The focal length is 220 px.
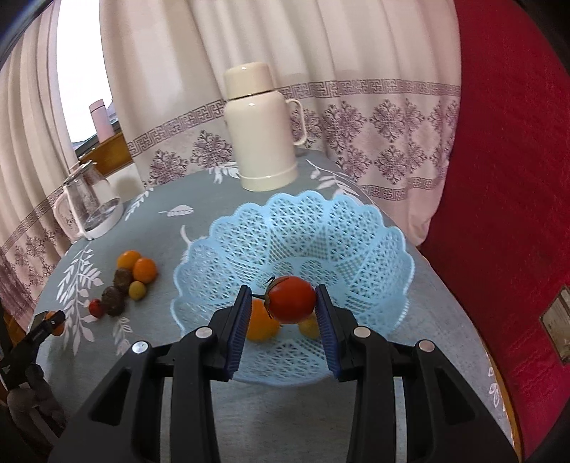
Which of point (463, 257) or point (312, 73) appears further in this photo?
point (463, 257)

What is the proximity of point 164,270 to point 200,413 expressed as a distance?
28.7 centimetres

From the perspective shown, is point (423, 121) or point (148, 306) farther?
point (423, 121)

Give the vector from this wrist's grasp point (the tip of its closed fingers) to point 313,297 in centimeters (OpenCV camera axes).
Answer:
(1.5, -0.3, -1.8)

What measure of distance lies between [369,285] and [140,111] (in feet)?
2.272

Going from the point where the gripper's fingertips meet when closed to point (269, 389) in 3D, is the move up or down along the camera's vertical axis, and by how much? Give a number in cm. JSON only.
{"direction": "down", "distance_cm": 8.6}

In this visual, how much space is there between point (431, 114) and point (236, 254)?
2.753 feet

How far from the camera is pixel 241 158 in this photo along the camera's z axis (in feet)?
1.298

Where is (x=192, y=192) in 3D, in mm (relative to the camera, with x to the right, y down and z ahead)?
(-211, -99, 471)

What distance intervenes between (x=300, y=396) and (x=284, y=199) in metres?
0.215

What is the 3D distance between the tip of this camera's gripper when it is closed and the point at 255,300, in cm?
6.5

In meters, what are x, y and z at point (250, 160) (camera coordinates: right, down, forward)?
(-0.061, -0.138, 0.386)

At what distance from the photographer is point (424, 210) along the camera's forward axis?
2.783ft

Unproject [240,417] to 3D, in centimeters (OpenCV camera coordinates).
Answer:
(-3.3, 14.3, 12.4)

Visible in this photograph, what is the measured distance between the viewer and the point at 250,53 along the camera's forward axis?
0.446 meters

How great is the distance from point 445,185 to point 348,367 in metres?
1.087

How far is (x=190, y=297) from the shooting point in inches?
7.28

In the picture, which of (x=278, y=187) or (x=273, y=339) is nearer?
(x=273, y=339)

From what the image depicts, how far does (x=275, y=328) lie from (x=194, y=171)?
60.1 cm

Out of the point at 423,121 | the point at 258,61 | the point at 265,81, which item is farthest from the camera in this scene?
the point at 423,121

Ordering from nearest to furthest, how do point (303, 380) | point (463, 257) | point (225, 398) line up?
1. point (303, 380)
2. point (225, 398)
3. point (463, 257)

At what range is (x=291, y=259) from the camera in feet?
0.847

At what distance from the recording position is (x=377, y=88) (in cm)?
53.3

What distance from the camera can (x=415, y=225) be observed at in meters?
0.899

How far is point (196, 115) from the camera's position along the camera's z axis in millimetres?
521

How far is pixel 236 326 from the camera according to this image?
85mm

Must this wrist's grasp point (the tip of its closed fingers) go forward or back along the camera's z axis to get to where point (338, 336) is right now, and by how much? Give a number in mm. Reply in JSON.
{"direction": "back", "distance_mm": 53}
